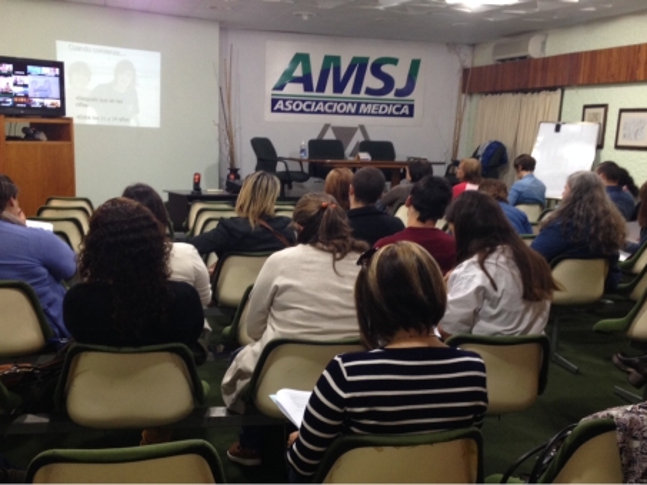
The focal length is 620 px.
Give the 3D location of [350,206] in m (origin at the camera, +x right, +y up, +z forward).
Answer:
(0.20, 0.26, 4.44)

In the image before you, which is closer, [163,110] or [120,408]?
[120,408]

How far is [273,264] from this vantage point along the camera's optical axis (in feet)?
7.87

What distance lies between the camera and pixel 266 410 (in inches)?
90.8

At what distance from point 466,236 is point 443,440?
1.42m

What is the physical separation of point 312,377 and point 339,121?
9171mm

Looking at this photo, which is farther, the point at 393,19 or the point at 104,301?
the point at 393,19

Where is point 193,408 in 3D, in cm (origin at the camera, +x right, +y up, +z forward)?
(-48, -62, 228)

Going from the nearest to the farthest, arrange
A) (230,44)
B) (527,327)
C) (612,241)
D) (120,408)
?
1. (120,408)
2. (527,327)
3. (612,241)
4. (230,44)

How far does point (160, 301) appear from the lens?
2.20m

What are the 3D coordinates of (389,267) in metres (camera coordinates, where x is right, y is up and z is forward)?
(0.17, -0.06, 1.58)

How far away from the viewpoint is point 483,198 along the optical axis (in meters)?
2.69

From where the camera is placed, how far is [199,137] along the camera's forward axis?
31.5 ft

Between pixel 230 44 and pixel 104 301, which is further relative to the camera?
pixel 230 44

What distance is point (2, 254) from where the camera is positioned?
9.37 ft

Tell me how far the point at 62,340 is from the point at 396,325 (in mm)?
1957

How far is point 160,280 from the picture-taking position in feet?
7.23

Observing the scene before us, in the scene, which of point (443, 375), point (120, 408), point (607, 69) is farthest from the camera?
point (607, 69)

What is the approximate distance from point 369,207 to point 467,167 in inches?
96.1

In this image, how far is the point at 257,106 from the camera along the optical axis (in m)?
10.4

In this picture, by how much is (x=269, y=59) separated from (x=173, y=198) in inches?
150

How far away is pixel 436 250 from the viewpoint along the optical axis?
3.14m

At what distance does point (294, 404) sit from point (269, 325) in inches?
27.5
